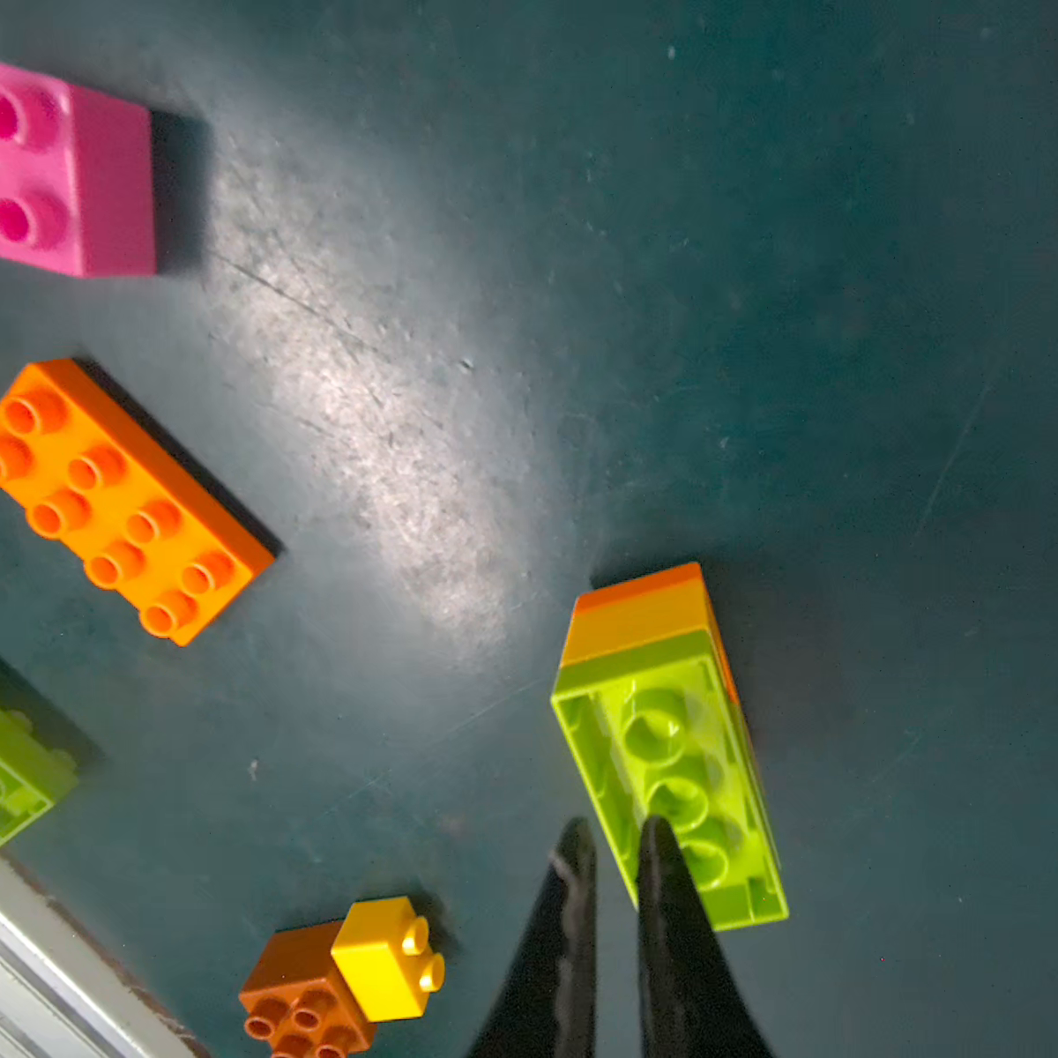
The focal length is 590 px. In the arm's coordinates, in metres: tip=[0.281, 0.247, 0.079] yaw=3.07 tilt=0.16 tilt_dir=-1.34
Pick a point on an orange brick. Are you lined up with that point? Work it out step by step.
Orange brick: pixel (635, 615)
Going straight down, the gripper lands at: (615, 742)
Error right in the image ~ 0.004 m
Error up in the image ~ 0.016 m
Image right, in the arm's axes = (cos(yaw), sin(yaw)) = (cos(3.07), sin(3.07)) = (-0.997, 0.072)
Image up, in the arm's axes = (-sin(yaw), cos(yaw)) = (-0.072, -0.997)
Move = error right * image right + error up * image up = 0.004 * (-0.997, 0.072) + 0.016 * (-0.072, -0.997) = (-0.005, -0.016) m
New position = tip + move = (0.281, 0.247) + (-0.005, -0.016) = (0.276, 0.231) m
Distance to move = sqrt((-0.005)**2 + (-0.016)**2) = 0.017 m
Lined up (within 0.02 m)? 0.017 < 0.02, so yes
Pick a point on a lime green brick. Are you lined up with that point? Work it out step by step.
Lime green brick: pixel (667, 770)
Going straight down, the gripper lands at: (615, 742)
Error right in the image ~ 0.010 m
Error up in the image ~ -0.004 m
Image right, in the arm's axes = (cos(yaw), sin(yaw)) = (cos(3.07), sin(3.07)) = (-0.997, 0.072)
Image up, in the arm's axes = (-sin(yaw), cos(yaw)) = (-0.072, -0.997)
Move = error right * image right + error up * image up = 0.010 * (-0.997, 0.072) + (-0.004) * (-0.072, -0.997) = (-0.010, 0.005) m
New position = tip + move = (0.281, 0.247) + (-0.010, 0.005) = (0.271, 0.252) m
Distance to move = sqrt((-0.010)**2 + 0.005**2) = 0.011 m
Lined up (within 0.02 m)? 0.011 < 0.02, so yes
